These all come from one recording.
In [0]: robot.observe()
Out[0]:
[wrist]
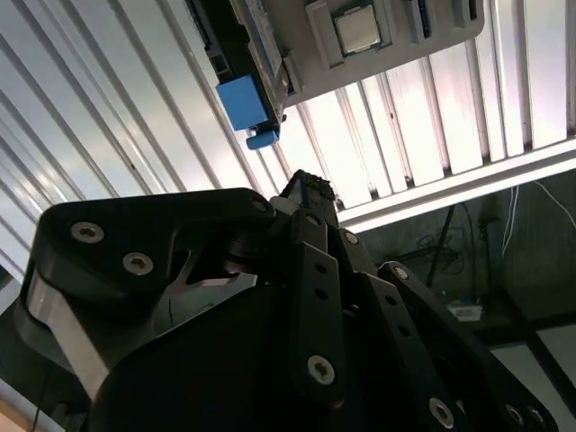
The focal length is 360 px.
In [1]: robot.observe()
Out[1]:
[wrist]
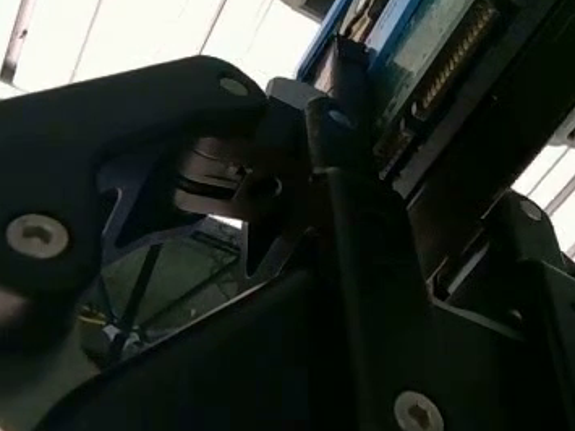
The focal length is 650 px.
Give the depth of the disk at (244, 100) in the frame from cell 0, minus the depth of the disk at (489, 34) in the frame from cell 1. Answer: 3.5 inches
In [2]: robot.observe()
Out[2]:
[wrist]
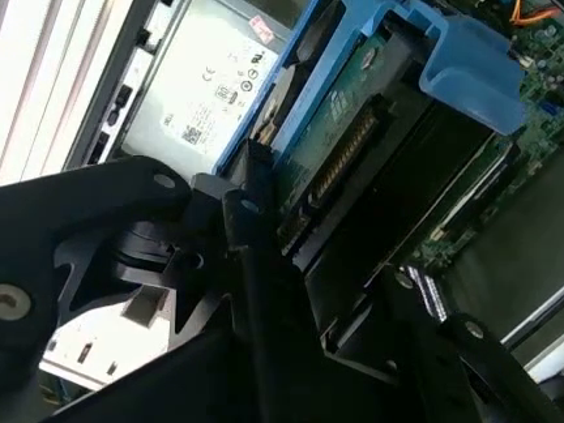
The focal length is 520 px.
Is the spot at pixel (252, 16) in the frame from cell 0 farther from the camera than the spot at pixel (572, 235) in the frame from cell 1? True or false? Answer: false
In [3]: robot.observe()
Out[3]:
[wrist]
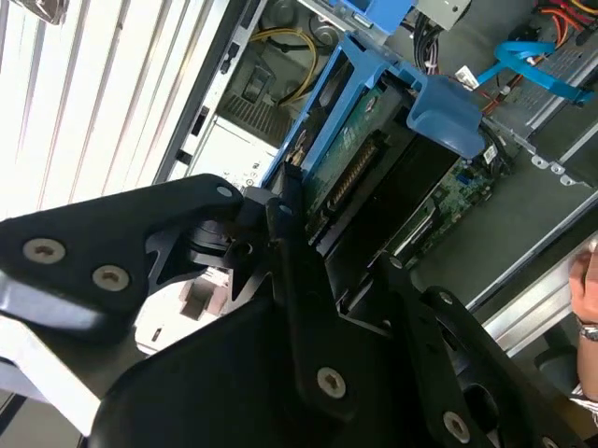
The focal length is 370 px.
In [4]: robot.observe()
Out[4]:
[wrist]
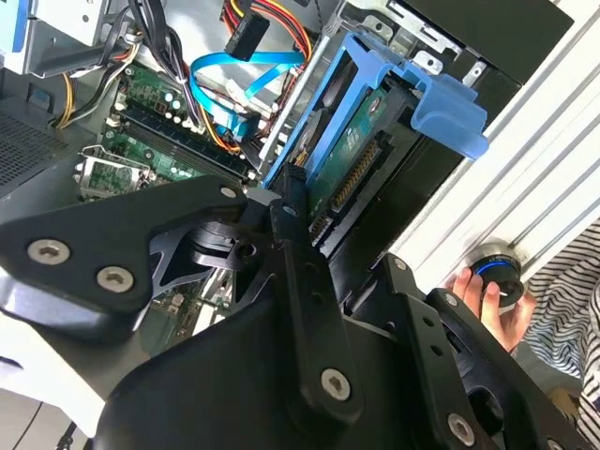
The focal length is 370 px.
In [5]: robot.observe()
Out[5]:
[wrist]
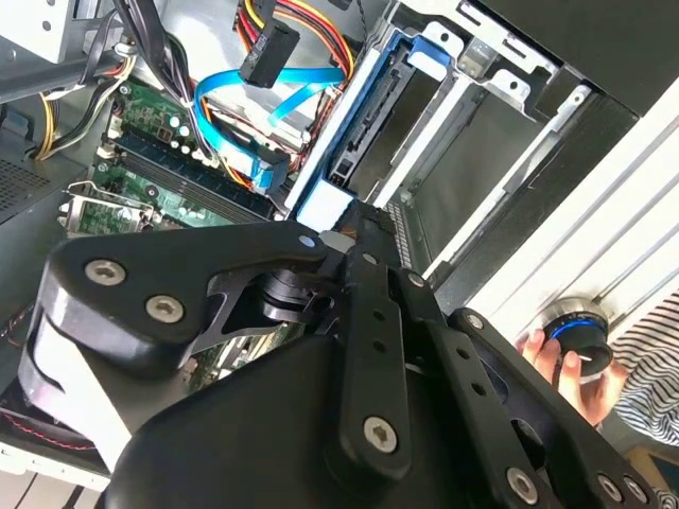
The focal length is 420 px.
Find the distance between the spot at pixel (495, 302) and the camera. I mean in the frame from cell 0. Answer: 62.4 inches
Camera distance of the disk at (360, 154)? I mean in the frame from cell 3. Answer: 4.5 inches
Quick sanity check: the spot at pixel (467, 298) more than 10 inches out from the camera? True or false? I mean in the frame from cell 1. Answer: false
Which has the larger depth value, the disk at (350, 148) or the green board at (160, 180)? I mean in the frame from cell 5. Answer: the green board
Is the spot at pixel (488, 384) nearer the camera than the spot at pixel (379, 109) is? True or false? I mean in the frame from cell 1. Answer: true
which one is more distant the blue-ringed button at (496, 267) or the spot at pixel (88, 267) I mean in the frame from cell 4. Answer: the blue-ringed button at (496, 267)
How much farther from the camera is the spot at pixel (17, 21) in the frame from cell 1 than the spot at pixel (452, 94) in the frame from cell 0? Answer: 2.1 inches
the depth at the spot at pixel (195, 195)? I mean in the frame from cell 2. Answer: 4.6 inches
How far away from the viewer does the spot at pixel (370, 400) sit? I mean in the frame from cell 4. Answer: 2.8 inches
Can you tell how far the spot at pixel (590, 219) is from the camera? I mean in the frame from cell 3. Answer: 12.6 inches
